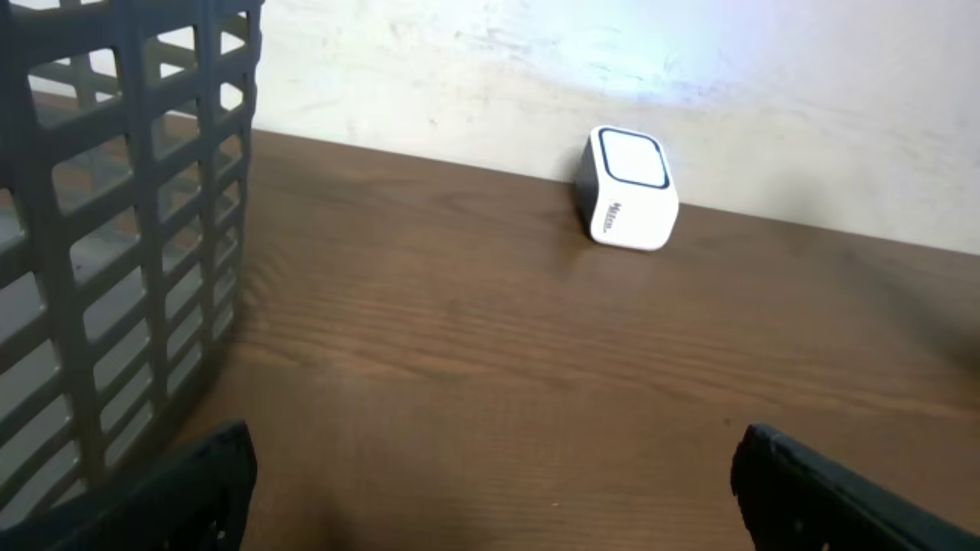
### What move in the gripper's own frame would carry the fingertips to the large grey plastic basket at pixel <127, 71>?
Shift 10 cm left, 6 cm up and 7 cm forward.

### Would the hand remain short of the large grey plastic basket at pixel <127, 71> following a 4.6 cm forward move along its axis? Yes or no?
Yes

